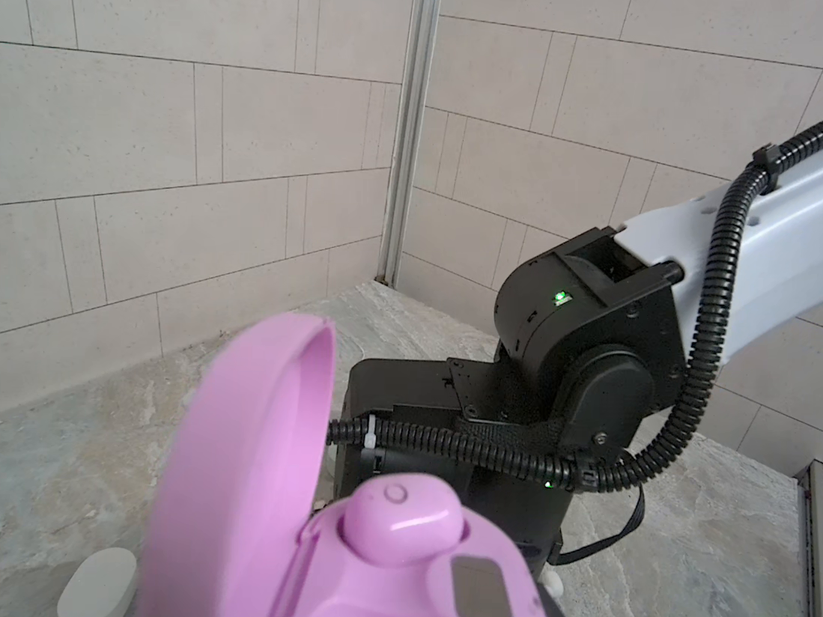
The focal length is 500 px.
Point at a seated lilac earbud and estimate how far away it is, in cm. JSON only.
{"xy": [404, 522], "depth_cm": 8.1}
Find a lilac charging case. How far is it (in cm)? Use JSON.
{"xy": [380, 603], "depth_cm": 7.1}
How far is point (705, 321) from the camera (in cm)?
19.6
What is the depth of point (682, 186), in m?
0.68
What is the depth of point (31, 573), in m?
0.36
